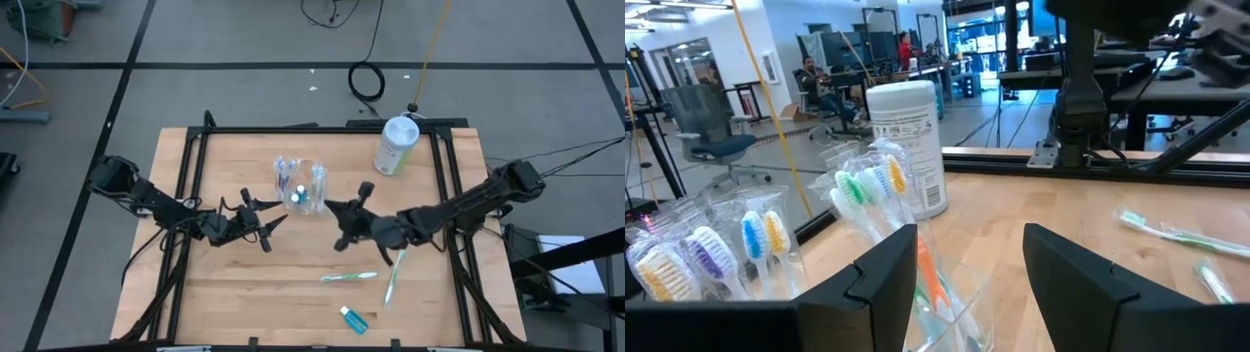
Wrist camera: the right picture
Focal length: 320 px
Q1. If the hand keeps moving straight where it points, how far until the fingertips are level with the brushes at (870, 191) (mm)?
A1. Roughly 122 millimeters ahead of the tips.

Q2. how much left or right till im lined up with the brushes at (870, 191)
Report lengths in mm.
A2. Maybe 62 millimeters left.

